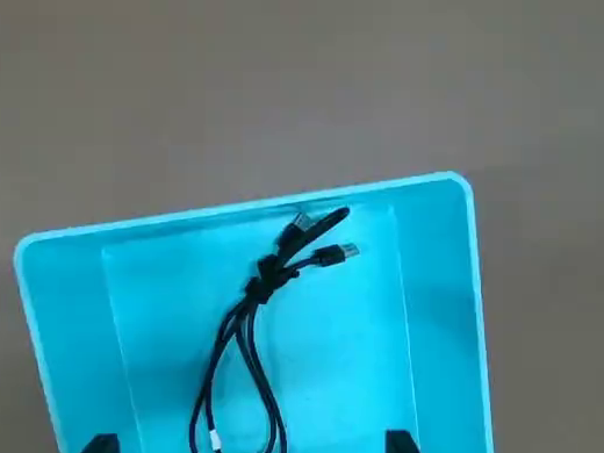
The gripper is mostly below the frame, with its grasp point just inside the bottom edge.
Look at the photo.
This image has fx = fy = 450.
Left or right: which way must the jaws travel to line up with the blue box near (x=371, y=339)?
Right.
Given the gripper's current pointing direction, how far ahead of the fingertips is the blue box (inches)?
7.6 inches.
